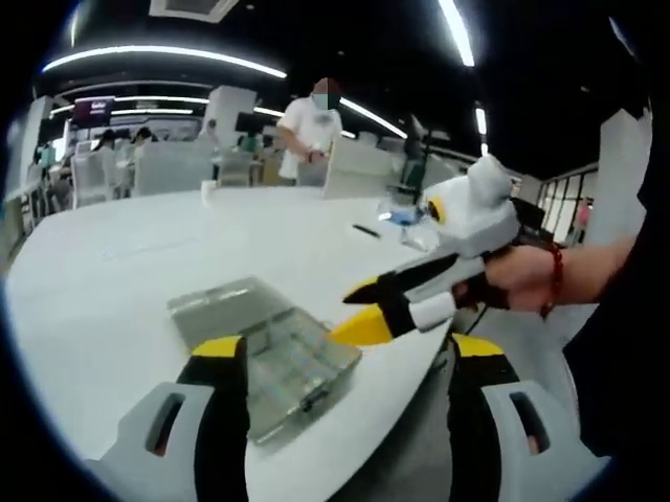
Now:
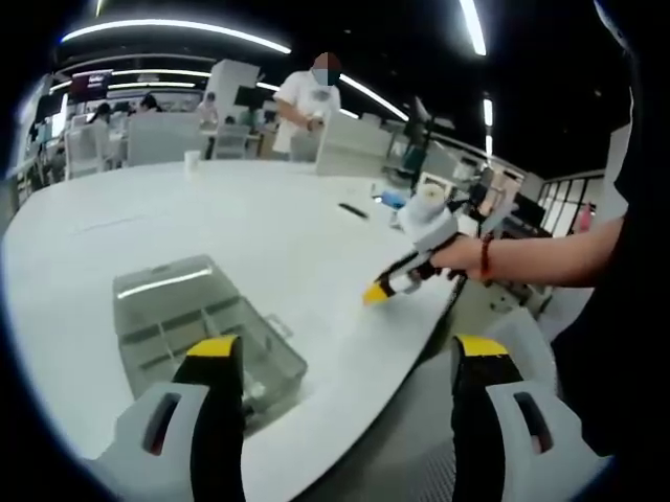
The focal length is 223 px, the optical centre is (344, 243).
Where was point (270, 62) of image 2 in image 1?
[267, 87]
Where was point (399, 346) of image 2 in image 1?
[424, 340]
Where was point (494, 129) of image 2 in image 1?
[489, 136]
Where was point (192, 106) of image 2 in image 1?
[190, 132]
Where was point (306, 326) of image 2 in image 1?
hidden
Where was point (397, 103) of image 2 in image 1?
[394, 120]
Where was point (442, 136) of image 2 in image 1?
[438, 148]
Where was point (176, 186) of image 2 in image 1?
[199, 214]
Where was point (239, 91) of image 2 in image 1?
[238, 117]
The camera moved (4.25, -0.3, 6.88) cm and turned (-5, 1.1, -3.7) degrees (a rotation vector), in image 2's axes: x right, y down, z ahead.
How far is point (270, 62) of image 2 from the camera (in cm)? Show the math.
Match in image 1: (267, 87)
Lens distortion: too large to triangulate
Estimated depth ≈ 375.3 cm
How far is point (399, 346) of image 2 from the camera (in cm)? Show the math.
Match in image 1: (424, 340)
Lens distortion: too large to triangulate
Estimated depth ≈ 28.8 cm
